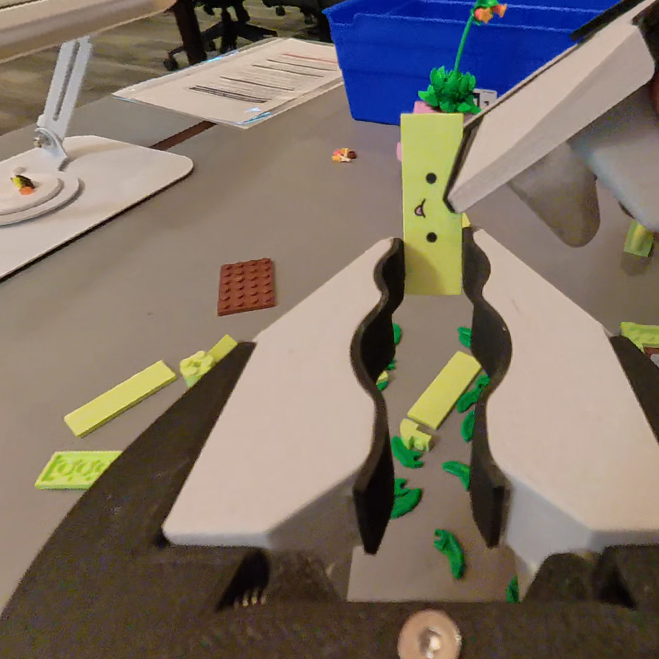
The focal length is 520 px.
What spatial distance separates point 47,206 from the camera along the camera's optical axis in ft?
1.428

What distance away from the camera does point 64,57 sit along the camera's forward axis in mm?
434

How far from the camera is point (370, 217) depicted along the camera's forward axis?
386 mm

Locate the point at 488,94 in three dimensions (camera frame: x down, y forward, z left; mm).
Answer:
(-214, 431, -145)

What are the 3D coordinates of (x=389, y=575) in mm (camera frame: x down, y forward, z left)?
(90, 199, -25)

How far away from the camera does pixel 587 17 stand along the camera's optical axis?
1.633ft

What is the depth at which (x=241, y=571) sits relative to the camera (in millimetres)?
66

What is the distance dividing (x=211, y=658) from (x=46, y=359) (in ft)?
0.974

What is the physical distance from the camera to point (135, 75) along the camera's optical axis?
9.778ft

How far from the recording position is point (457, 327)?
28.7 centimetres

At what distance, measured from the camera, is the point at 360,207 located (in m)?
0.397

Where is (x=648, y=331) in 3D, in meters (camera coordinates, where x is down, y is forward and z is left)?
(0.000, 0.253, -0.175)

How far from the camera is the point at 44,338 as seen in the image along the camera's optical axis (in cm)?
33.4
